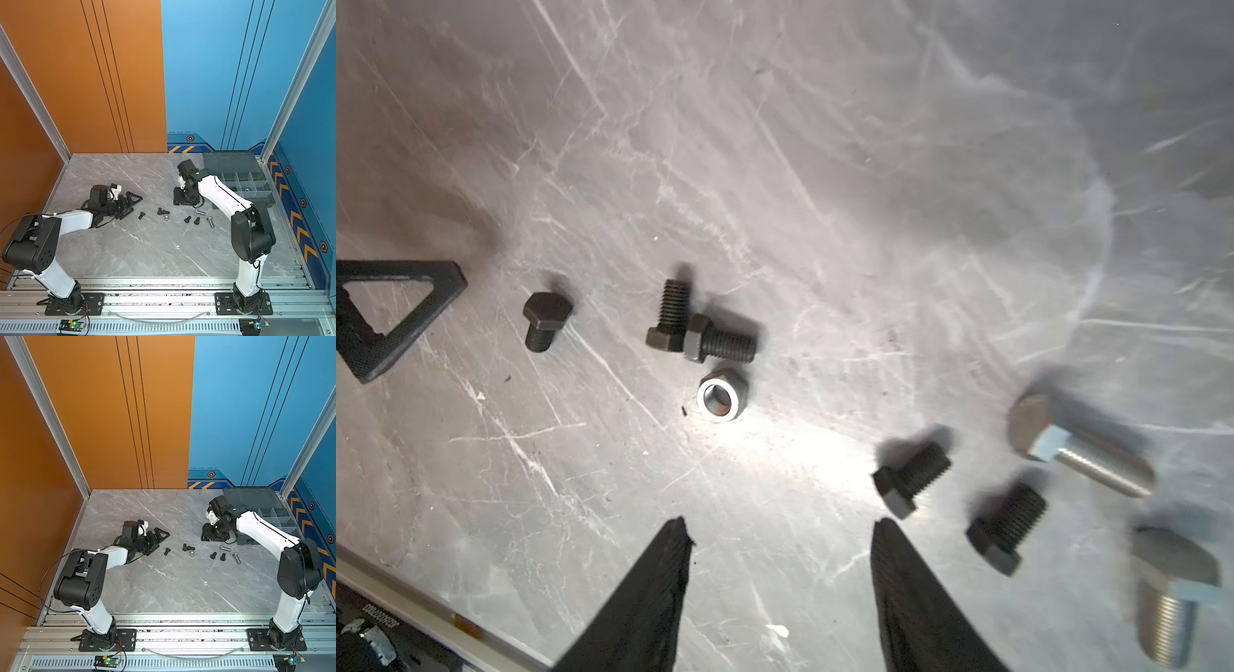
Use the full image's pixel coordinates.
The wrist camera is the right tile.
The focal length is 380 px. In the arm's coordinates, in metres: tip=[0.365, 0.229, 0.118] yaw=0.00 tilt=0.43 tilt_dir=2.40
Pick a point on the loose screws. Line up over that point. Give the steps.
Loose screws: at (910, 481)
Where the gripper would land: (841, 390)
Error right in the picture ≈ 0.035 m
Error up in the picture ≈ -0.033 m
Picture right, in the arm's axes = (cos(yaw), sin(yaw)) = (cos(0.00), sin(0.00)) = (1.000, 0.000)
Picture up, in the arm's axes = (-sin(yaw), cos(yaw)) = (0.000, 1.000)
Move = error right × picture right + error up × picture up = 0.035 × (1.000, 0.000) + (-0.033) × (0.000, 1.000) = (0.035, -0.033) m
New position = tip + move = (0.365, 0.229) + (0.035, -0.033) = (0.400, 0.196) m
Distance to move = √(0.035² + (-0.033)²) = 0.048 m
Already lined up (within 0.02 m)? 0.048 ≥ 0.02, so no
